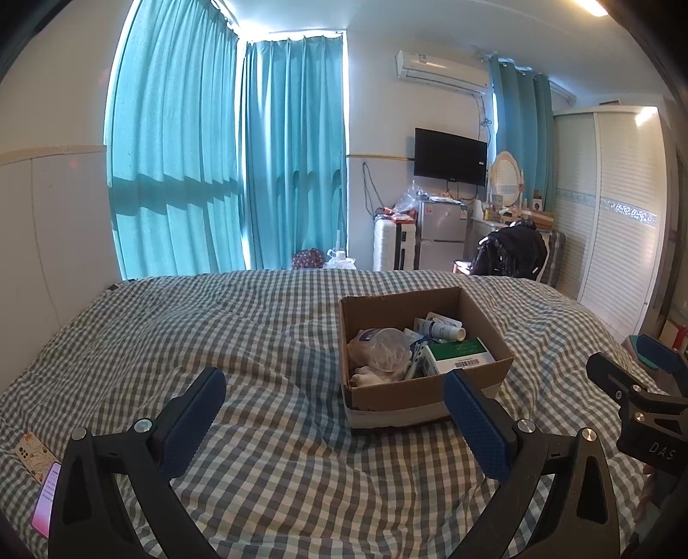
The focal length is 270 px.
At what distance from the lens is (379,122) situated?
1.89m

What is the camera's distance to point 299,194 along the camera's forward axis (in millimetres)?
2252

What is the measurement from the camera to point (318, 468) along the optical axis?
0.786 ft

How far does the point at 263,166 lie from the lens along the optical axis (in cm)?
208.2

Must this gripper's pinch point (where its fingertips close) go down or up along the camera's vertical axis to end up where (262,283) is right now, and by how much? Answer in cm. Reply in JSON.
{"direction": "up", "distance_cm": 6.5}

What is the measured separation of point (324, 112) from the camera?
1.92 m

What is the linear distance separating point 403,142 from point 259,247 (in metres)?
1.62

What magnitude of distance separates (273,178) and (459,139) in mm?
1693

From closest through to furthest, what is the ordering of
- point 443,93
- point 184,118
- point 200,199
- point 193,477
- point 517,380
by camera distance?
point 193,477 → point 517,380 → point 184,118 → point 200,199 → point 443,93

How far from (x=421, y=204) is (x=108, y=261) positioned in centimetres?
194.6

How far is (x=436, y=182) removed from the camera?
6.715 feet

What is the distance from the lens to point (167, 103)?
33.25 inches

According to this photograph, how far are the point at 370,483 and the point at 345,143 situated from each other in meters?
2.33

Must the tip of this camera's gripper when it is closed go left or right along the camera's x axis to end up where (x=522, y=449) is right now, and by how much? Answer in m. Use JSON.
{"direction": "right", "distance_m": 0.054}

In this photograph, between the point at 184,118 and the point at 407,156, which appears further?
the point at 407,156

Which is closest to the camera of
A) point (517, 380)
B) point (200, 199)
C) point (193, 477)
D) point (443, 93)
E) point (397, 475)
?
point (193, 477)

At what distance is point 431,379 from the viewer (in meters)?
0.27

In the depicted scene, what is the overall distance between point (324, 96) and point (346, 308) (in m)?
2.28

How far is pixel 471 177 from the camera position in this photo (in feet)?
6.52

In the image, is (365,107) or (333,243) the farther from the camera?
(333,243)

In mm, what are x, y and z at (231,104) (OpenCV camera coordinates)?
(-835, -1554, 1633)

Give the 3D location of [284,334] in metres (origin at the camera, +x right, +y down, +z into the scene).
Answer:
(-0.095, 0.077, 0.508)

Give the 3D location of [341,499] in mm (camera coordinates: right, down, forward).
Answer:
(8, 206, 207)

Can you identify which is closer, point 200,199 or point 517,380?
point 517,380

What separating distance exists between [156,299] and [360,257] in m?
1.92

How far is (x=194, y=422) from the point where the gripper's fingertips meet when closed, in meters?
0.07

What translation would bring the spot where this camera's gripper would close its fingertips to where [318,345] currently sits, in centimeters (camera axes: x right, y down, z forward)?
(-2.6, 5.8, 34.6)
